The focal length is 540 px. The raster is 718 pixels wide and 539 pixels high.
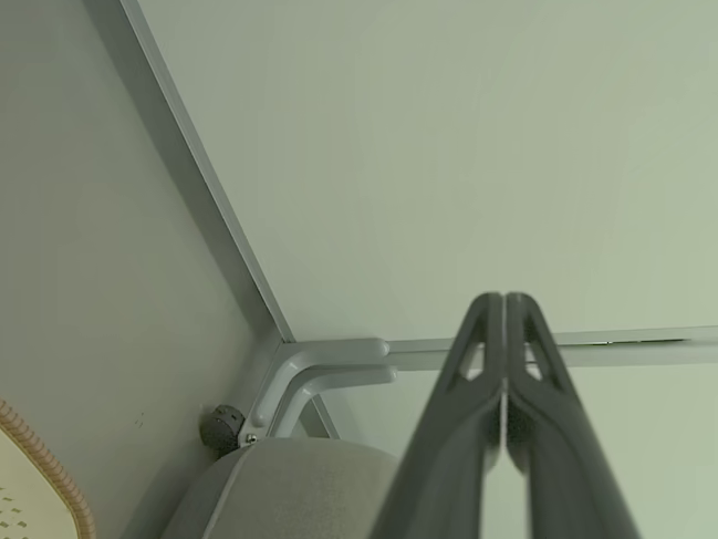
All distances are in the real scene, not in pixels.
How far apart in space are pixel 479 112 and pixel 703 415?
632mm

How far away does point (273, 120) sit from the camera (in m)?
0.680

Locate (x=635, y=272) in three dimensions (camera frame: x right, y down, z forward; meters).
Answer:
(0.380, 0.004, 0.692)

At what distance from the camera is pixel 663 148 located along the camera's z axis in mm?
576

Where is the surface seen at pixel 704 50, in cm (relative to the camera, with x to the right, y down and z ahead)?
(35.2, -23.0, 50.0)

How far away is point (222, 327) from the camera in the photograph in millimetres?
875

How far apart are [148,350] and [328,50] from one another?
416 millimetres

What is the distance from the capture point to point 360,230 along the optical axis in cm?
75.6

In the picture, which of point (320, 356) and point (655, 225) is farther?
point (320, 356)

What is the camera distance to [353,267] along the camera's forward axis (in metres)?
0.801

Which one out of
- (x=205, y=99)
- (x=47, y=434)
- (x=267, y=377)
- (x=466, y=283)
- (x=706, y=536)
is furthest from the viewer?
(x=706, y=536)

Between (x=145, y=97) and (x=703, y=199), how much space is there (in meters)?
0.708

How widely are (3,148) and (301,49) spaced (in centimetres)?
29.3

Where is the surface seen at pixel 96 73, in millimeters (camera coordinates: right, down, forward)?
(-286, -218, 680)

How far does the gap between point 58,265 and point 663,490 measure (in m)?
1.034

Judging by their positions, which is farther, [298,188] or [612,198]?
[298,188]

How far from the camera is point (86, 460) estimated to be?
0.630 m

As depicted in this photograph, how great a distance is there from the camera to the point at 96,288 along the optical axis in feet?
2.175

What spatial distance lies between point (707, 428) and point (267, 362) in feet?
2.501

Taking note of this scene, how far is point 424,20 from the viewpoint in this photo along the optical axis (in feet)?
1.848

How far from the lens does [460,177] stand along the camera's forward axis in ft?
2.193

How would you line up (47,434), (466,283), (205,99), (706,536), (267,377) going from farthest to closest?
(706,536) → (267,377) → (466,283) → (205,99) → (47,434)
